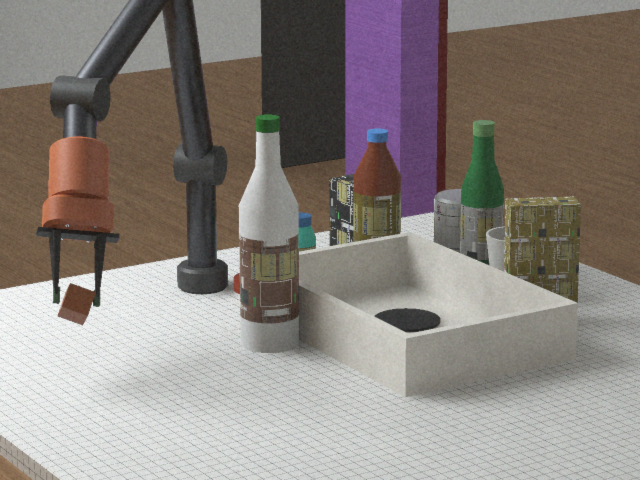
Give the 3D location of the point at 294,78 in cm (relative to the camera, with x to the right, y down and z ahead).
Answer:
(-7.6, -48.3, 623.6)

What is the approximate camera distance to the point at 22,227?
567.5 centimetres

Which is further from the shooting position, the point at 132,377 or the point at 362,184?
the point at 362,184

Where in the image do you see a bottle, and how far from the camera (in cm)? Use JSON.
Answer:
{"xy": [269, 250], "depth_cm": 263.2}

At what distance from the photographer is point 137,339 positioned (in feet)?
8.936

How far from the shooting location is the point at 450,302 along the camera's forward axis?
9.352 feet

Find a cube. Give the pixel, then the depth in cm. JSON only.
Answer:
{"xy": [76, 304], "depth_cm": 251.7}

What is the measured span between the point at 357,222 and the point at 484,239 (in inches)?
7.14

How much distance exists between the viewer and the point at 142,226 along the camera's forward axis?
18.639ft

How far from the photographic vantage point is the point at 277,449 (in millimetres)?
2356

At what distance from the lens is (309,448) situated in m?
2.359

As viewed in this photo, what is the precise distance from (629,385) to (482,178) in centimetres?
46.1

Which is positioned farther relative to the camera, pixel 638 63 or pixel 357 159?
pixel 638 63

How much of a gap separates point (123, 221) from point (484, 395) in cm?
330.2

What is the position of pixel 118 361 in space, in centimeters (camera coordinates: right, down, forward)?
(-25.6, 15.4, 264.2)

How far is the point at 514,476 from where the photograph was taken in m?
2.279

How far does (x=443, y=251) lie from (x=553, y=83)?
4692 millimetres

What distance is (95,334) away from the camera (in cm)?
274.4

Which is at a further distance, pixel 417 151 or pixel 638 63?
pixel 638 63
